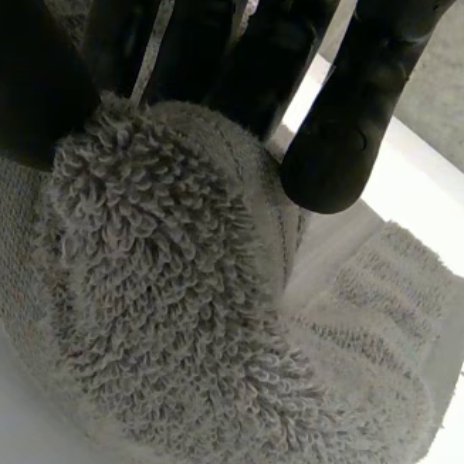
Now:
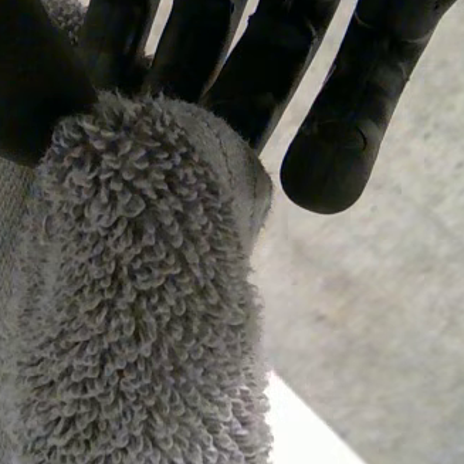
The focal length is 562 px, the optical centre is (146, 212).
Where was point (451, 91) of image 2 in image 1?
out of view
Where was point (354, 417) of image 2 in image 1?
out of view
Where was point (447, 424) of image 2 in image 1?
out of view
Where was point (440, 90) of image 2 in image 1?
out of view
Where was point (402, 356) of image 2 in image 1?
out of view
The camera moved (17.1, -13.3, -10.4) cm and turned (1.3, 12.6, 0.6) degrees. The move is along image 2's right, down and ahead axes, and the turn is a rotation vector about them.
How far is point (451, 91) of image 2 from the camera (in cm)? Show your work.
Match in image 1: out of view, so can't triangulate
Depth by eye: about 65.1 cm
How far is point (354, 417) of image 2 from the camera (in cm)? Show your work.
Match in image 1: out of view, so can't triangulate
Depth by eye: about 75.4 cm
